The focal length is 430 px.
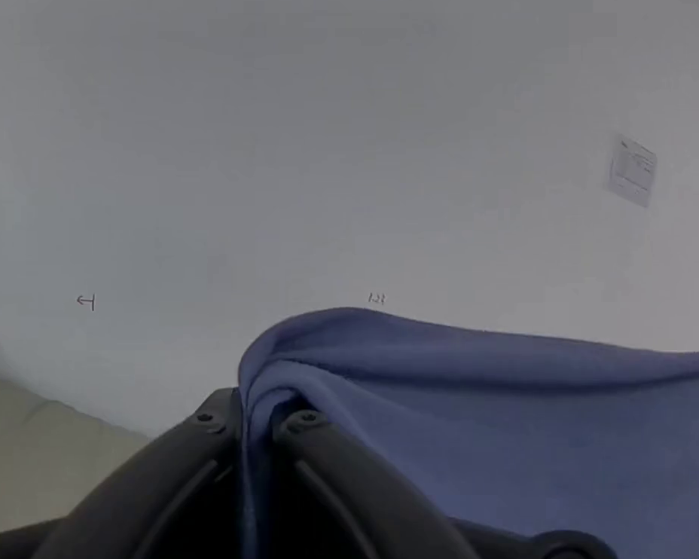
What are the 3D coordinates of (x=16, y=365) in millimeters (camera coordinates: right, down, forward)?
(-833, 262, 868)

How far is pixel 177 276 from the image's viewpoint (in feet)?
2.935

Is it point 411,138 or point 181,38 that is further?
point 411,138

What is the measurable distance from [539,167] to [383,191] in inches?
16.78

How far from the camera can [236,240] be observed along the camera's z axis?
0.901m

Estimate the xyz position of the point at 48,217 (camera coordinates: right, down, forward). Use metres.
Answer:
(-0.676, -0.123, 0.796)

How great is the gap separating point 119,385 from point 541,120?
1241 millimetres

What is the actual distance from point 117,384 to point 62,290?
27.0 cm

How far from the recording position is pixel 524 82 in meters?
0.947

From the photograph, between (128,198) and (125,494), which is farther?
(128,198)

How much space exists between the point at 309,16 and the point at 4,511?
3.794ft

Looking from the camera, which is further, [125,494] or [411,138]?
[411,138]

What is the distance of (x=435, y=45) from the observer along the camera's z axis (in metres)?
0.878

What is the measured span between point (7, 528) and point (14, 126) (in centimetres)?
85.3

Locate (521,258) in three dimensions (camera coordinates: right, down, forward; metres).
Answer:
(0.445, -0.040, 1.065)

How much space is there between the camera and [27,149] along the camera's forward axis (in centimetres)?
74.2

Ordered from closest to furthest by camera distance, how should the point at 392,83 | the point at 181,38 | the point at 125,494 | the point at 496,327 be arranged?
the point at 125,494 < the point at 181,38 < the point at 392,83 < the point at 496,327

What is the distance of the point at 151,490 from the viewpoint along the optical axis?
2.54 inches

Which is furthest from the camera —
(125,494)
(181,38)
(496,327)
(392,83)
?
(496,327)

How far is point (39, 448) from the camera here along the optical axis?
27.38 inches

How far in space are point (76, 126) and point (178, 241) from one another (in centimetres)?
35.1

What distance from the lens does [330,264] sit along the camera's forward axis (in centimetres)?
95.9

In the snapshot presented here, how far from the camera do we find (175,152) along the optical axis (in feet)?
2.697
